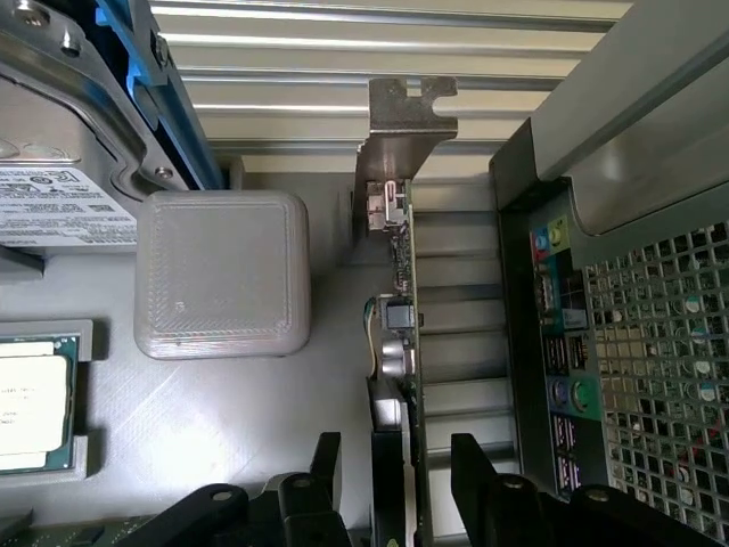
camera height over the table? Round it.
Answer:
0.21 meters
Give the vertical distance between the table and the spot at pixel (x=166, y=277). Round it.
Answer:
0.14 meters
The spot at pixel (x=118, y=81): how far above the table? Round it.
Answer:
0.13 meters
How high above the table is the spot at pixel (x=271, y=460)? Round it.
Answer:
0.00 meters
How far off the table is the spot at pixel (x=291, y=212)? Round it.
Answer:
0.14 meters
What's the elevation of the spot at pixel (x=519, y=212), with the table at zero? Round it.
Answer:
0.02 meters
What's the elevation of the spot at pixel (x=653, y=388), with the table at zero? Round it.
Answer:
0.08 meters
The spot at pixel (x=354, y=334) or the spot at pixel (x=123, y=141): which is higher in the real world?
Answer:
the spot at pixel (x=123, y=141)
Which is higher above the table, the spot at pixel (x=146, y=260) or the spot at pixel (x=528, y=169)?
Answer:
the spot at pixel (x=146, y=260)
